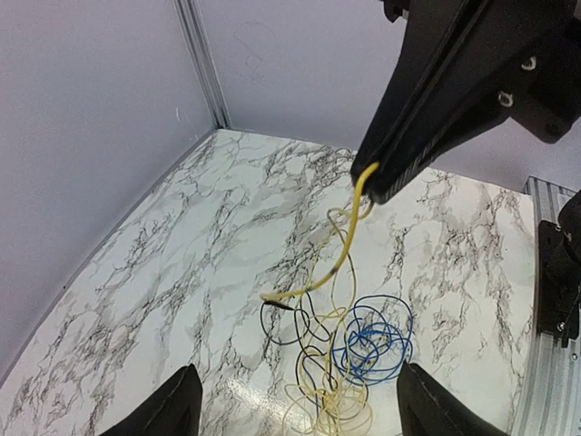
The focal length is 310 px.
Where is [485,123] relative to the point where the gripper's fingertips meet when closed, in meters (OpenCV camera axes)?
(0.068, -0.090, 0.001)

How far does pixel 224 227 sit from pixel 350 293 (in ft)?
0.76

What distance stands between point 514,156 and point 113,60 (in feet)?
2.52

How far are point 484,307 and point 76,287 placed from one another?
654 millimetres

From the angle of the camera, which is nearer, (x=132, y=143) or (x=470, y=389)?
(x=470, y=389)

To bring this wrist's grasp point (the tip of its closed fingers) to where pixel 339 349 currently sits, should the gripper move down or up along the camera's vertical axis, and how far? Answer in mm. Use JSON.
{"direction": "down", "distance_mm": 93}

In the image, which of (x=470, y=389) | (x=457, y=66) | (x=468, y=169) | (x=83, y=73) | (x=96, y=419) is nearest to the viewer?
(x=457, y=66)

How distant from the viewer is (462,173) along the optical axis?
0.55 m

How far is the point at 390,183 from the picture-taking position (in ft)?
0.25

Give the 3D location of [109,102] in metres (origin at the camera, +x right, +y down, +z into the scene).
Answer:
(-0.351, -0.229, 0.473)

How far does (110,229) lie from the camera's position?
1.787 feet

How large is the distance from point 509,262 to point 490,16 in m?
0.42

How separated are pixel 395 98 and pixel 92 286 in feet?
1.83

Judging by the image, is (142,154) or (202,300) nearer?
(202,300)

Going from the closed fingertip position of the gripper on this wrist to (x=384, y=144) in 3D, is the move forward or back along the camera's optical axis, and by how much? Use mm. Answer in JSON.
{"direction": "back", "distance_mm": 19}

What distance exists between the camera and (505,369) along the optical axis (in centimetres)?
27.6

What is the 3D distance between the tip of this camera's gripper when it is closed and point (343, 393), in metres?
0.25

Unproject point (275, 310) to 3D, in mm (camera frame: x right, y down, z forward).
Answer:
(-26, 110, 384)

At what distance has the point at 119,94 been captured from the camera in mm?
486

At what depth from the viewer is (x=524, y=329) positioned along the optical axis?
11.80 inches

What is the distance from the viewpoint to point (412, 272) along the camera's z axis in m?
0.39

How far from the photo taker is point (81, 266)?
488 mm

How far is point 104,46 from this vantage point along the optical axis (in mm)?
419

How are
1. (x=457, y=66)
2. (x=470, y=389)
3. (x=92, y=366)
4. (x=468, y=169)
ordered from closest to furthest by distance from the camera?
(x=457, y=66) → (x=470, y=389) → (x=92, y=366) → (x=468, y=169)

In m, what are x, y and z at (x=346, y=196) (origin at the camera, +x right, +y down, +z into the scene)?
(0.082, -0.045, 0.496)

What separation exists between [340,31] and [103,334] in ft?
2.08

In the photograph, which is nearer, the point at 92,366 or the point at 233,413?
the point at 233,413
